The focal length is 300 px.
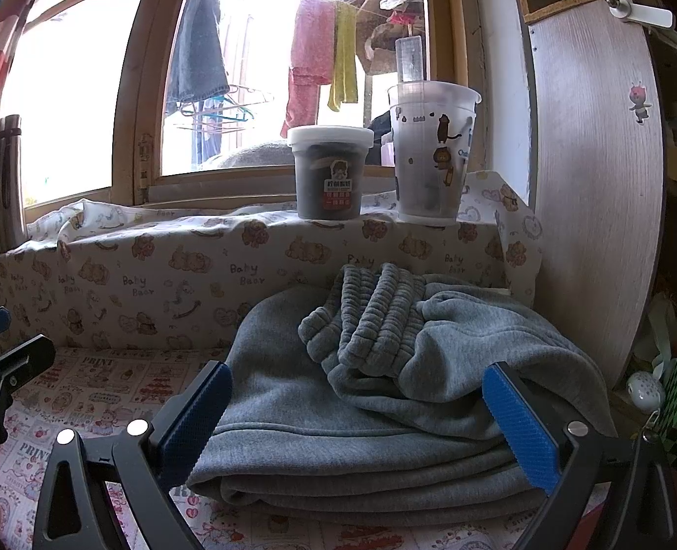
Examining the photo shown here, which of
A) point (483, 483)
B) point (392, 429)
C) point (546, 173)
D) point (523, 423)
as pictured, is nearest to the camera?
point (523, 423)

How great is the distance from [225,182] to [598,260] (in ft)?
1.67

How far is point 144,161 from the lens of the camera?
38.7cm

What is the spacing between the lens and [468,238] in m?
0.35

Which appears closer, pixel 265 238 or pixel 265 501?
pixel 265 501

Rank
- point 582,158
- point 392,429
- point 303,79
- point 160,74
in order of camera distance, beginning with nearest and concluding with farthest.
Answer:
point 392,429 → point 582,158 → point 160,74 → point 303,79

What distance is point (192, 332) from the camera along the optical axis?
0.33m

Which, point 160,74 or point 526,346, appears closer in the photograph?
point 526,346

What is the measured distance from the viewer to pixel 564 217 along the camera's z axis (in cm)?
29.2

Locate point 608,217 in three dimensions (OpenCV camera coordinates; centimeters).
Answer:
(29.1, -6.3, 22.5)

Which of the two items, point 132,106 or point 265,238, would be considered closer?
point 265,238

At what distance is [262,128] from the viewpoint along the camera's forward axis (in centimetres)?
84.0

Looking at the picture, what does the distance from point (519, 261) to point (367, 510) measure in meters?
0.32

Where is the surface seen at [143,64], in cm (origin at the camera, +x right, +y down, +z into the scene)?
(-33.4, -34.9, 33.2)

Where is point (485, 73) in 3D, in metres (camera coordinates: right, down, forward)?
(0.244, -0.345, 0.385)

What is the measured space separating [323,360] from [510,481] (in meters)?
0.16

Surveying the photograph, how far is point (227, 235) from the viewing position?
0.30 metres

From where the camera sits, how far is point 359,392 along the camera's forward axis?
0.677 ft

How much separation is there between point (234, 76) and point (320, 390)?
91.8 cm

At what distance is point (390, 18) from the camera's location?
946mm

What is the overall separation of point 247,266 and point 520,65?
0.47 metres

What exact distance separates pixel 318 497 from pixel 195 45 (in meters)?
0.92

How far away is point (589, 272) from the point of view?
0.26 meters
